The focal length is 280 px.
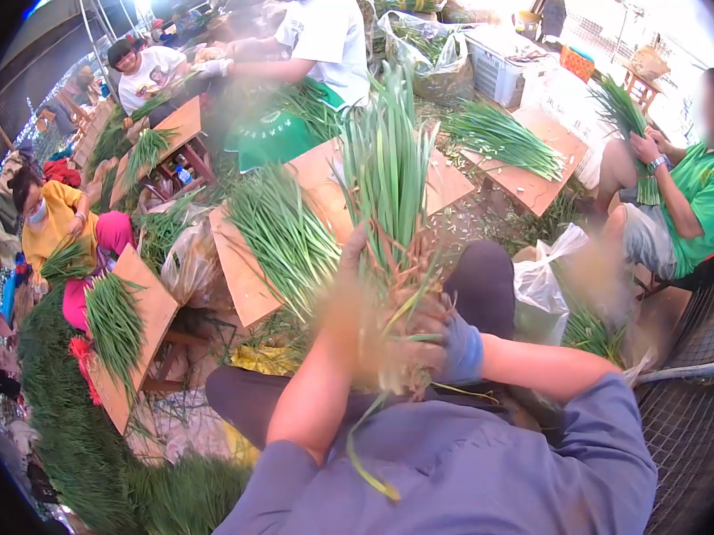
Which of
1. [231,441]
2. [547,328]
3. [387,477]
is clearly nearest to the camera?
[387,477]

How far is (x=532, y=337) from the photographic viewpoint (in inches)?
22.27

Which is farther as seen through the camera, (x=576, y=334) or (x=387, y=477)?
(x=576, y=334)

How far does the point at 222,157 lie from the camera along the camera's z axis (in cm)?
132.6

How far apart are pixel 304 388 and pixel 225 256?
489mm

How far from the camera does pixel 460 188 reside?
64.6cm

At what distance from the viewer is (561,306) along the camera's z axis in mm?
475

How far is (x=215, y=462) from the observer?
0.813 meters

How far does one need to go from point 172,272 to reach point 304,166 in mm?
549

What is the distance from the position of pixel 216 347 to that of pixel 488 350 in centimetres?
106.5

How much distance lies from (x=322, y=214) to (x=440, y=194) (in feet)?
0.975

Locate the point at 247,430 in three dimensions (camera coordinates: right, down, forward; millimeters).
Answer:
(-267, 391, 536)

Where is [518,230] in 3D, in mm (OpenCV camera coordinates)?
(658, -147, 979)

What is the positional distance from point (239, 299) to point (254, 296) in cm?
4.5

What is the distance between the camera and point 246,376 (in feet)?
1.823

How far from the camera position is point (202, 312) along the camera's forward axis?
41.15 inches

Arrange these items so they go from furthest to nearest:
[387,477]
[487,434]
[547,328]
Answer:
[547,328] → [487,434] → [387,477]

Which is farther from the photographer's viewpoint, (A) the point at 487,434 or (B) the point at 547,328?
(B) the point at 547,328

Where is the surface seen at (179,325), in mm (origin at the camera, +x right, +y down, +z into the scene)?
(-814, 268, 1045)

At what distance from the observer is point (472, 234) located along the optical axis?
1029mm

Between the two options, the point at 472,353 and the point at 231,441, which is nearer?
the point at 472,353

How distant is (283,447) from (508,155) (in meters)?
0.999

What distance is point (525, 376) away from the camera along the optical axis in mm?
301
